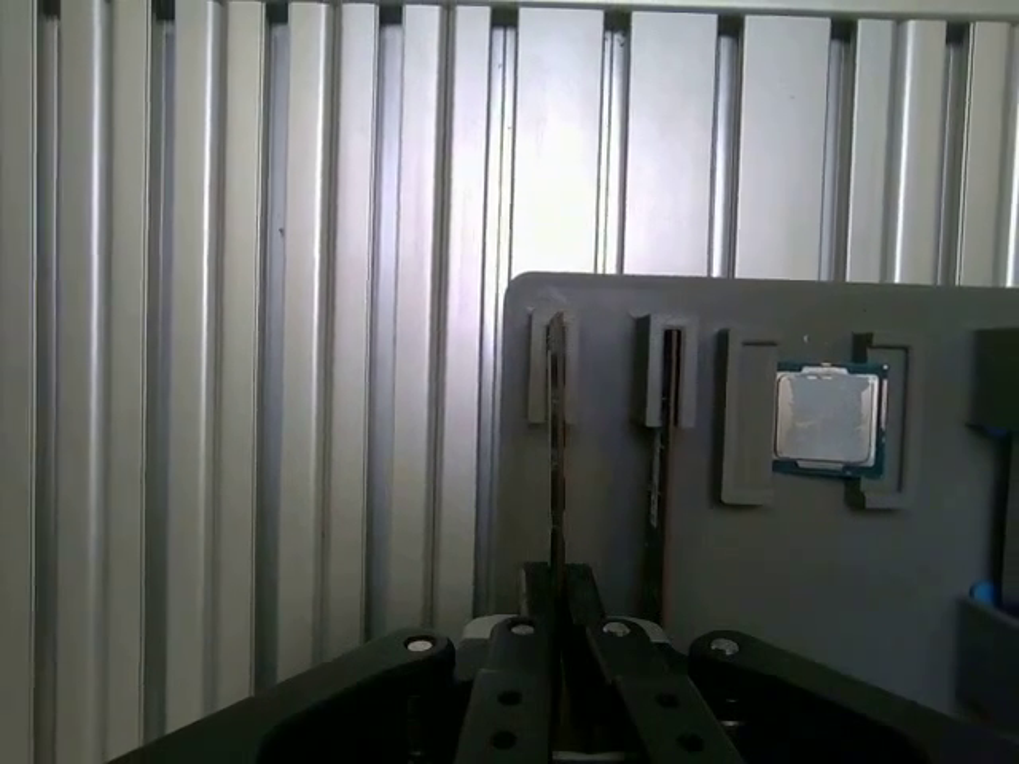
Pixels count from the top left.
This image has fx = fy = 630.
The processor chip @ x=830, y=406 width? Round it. 3 centimeters
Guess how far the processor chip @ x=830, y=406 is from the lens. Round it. 20 centimeters, roughly.
